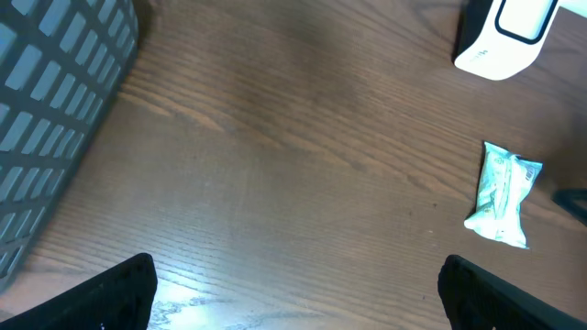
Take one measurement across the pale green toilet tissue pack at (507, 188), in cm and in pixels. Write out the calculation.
Physical size ~ 13.0 cm
Edges: (494, 239), (516, 155)
Apparent size = sqrt((516 - 494)**2 + (239 - 155)**2) = 87 px
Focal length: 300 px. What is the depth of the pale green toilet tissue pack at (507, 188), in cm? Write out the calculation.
Distance = focal length * physical size / apparent size = 300 * 13.0 / 87 = 44.8 cm
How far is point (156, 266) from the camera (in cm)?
32.3
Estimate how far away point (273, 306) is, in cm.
34.7
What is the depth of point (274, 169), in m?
0.361
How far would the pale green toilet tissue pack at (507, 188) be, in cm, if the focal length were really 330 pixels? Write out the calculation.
Distance = focal length * physical size / apparent size = 330 * 13.0 / 87 = 49.3 cm
